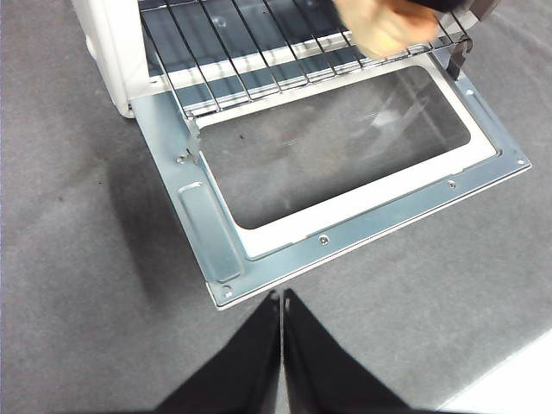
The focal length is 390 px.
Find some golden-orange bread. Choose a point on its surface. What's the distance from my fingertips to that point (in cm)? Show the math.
Where the fingertips would meet: at (282, 286), depth ≈ 13.3 cm
Golden-orange bread: at (384, 26), depth ≈ 24.0 cm
Ahead = object depth - fingertip depth = 24.0 - 13.3 = 10.7 cm
Right of the fingertips ≈ 6.2 cm
Down from the fingertips ≈ -13.8 cm
Total distance = √(ahead² + right² + down²) = √(10.7² + 6.2² + (-13.8)²) = 18.5 cm
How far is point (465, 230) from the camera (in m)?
0.350
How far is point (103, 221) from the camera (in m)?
0.288
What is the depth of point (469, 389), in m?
0.296
